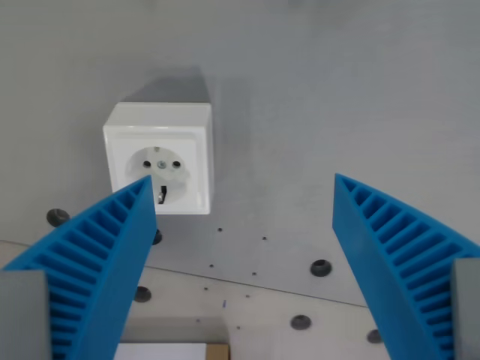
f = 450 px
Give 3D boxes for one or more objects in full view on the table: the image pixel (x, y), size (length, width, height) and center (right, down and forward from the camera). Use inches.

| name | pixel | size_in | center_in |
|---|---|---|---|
| white power socket | [171, 143] | [2.5, 2.3, 2.0] | [-1.9, -0.7, 11.9] |

